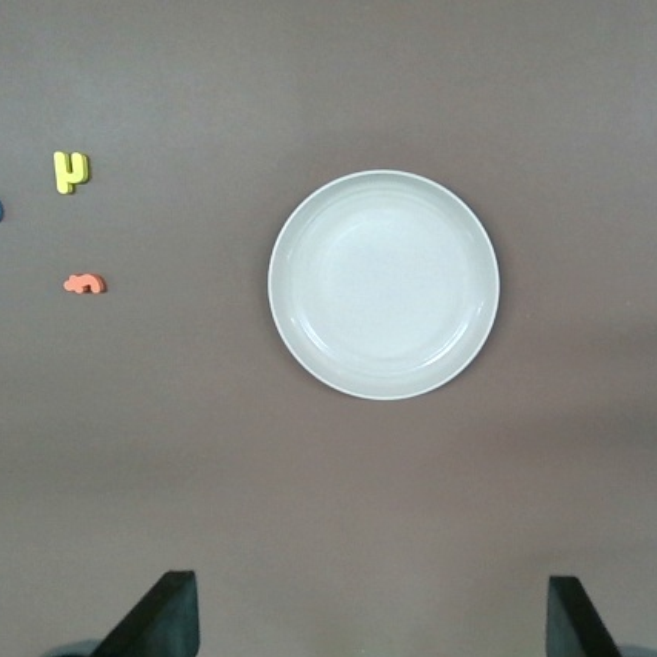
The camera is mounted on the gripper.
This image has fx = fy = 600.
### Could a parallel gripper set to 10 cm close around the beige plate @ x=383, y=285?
No.

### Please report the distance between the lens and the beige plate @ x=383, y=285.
Somewhere near 53.1 cm.

